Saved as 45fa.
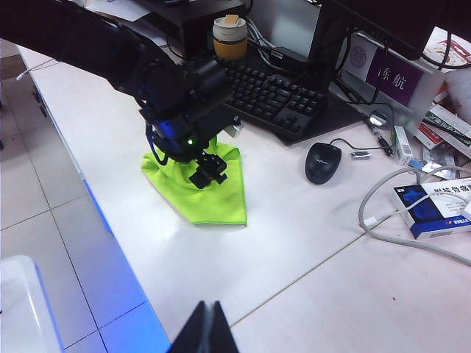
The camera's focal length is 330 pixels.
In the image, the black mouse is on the right.
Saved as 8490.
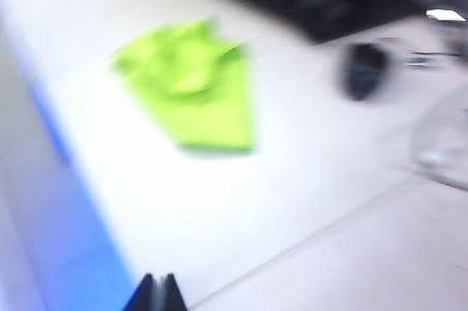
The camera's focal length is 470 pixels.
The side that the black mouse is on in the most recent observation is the right.
